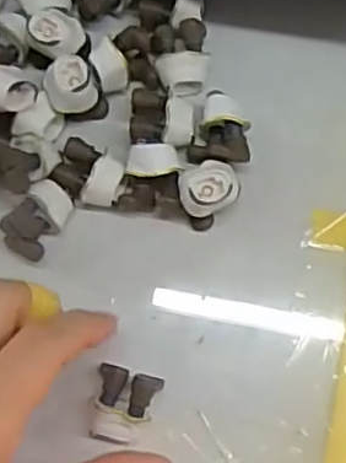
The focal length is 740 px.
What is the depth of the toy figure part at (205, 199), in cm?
29.4
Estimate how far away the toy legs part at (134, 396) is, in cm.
27.6
